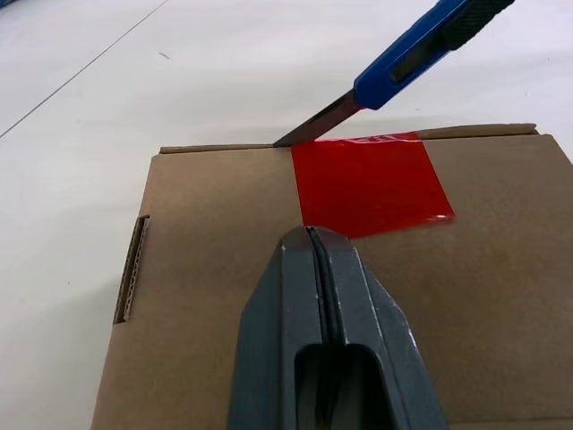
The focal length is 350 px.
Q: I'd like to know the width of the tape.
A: approximately 4.8 centimeters
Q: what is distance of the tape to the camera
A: approximately 12.0 centimeters
